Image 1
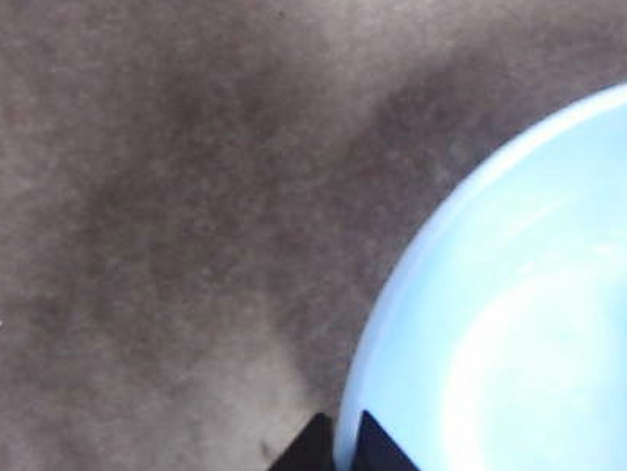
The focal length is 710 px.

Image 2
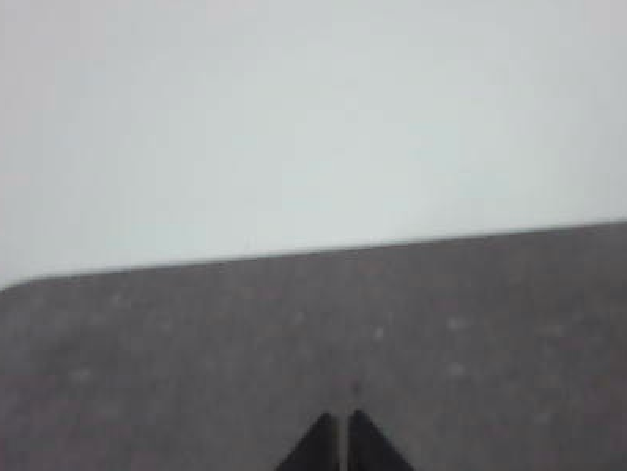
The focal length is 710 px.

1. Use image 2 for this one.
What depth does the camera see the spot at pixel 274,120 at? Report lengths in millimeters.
707 millimeters
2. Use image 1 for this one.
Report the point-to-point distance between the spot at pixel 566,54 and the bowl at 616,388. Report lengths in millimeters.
80 millimeters
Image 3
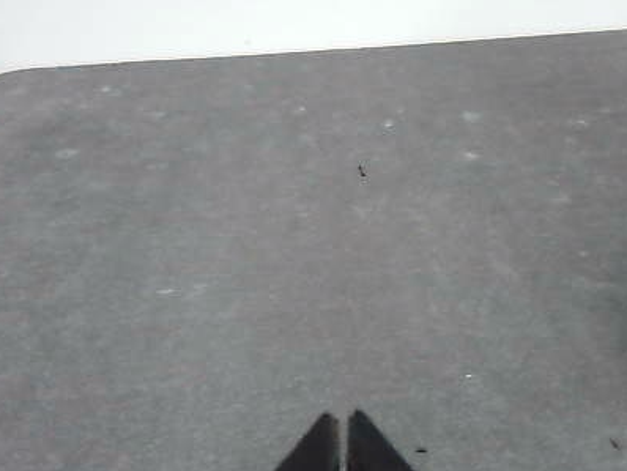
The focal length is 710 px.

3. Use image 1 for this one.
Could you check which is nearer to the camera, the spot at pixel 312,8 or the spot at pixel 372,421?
the spot at pixel 372,421
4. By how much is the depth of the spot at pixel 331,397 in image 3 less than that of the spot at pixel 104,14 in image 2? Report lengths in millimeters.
371 millimeters
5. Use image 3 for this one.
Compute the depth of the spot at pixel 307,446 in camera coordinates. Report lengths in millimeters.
106 millimeters
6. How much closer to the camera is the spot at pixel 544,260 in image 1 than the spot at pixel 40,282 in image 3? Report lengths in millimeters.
226 millimeters
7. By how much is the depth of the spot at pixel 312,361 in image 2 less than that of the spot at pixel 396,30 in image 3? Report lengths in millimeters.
154 millimeters
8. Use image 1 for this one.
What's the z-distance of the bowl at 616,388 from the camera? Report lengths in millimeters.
162 millimeters
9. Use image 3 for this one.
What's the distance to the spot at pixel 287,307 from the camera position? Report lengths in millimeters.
350 millimeters
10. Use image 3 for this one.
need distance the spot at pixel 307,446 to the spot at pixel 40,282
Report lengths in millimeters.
310 millimeters
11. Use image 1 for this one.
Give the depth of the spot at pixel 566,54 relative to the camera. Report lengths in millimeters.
171 millimeters
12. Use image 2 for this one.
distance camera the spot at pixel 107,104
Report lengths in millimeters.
691 millimeters
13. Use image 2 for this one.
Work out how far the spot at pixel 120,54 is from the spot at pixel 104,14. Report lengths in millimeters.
36 millimeters
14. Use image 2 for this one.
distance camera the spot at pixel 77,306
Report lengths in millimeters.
682 millimeters
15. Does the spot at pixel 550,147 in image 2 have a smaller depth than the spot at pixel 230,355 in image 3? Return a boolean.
false
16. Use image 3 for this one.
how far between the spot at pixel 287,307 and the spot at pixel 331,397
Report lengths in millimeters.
67 millimeters
